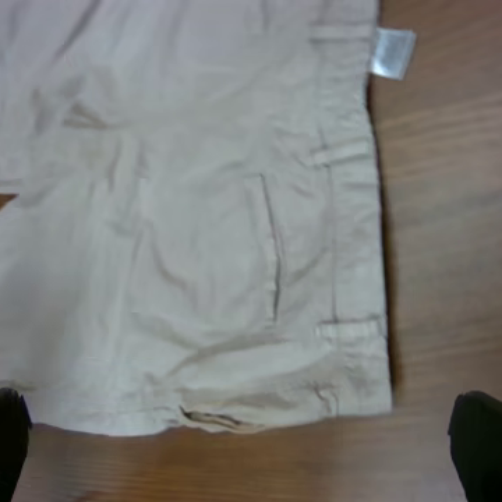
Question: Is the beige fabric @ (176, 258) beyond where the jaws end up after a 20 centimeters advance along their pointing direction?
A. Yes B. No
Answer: A

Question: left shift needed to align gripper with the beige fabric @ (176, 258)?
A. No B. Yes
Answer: B

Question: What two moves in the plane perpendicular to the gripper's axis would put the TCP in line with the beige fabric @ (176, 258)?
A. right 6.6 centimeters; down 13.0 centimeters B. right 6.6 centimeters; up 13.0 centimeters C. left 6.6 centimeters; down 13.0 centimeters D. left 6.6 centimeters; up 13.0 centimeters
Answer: C

